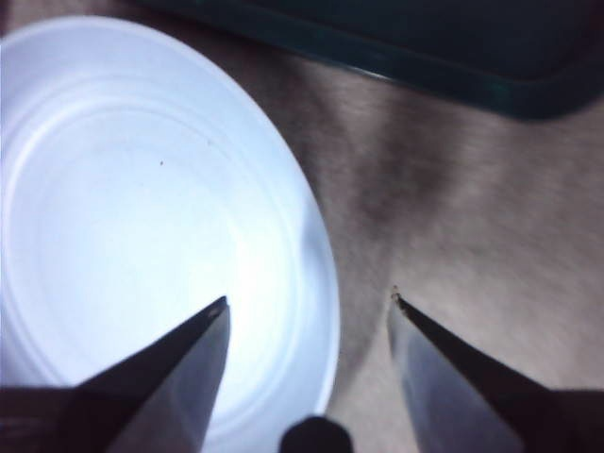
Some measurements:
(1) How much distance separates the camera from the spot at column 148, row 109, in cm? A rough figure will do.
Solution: ~17 centimetres
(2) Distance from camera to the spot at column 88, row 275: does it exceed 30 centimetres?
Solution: No
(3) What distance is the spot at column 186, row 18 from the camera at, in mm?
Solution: ~160 millimetres
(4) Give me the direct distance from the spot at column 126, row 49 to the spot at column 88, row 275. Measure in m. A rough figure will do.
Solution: ~0.11 metres
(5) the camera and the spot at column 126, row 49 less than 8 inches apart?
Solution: Yes
